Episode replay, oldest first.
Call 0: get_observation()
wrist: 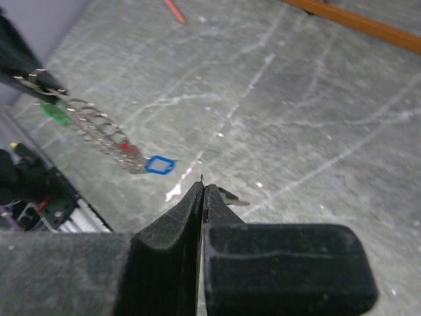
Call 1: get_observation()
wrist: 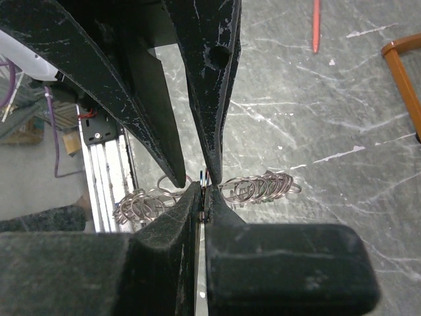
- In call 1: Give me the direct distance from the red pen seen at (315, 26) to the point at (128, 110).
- 54.0 cm
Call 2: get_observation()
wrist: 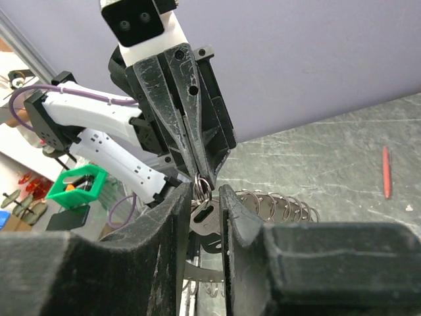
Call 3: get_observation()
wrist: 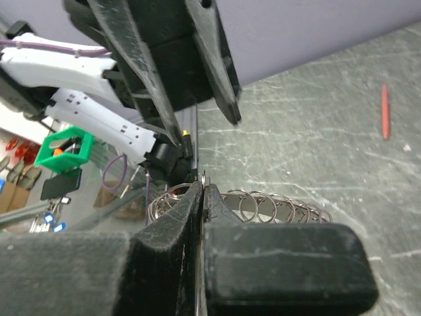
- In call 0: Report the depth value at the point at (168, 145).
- 48.5 cm
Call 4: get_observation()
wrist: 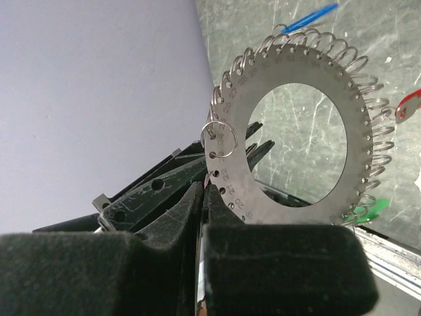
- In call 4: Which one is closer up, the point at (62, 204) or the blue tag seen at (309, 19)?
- the blue tag seen at (309, 19)
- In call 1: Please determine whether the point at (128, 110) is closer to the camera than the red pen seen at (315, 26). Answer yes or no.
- yes
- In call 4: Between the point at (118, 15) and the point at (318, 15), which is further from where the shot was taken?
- the point at (118, 15)
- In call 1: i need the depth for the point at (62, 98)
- 45.1 cm
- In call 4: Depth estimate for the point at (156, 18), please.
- 64.5 cm
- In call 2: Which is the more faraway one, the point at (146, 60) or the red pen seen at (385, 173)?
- the red pen seen at (385, 173)
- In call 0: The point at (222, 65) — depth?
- 49.2 cm
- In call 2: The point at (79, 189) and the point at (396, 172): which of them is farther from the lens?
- the point at (79, 189)
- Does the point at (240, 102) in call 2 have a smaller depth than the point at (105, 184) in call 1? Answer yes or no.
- no
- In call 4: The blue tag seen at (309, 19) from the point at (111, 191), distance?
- 58.9 cm
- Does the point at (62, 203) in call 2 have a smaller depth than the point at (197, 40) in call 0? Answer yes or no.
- no
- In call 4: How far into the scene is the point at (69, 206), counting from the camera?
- 63.4 cm
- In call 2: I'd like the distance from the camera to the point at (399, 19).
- 59.0 cm
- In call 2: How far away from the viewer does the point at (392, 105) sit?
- 68.1 cm
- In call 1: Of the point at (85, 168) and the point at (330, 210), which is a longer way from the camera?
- the point at (85, 168)
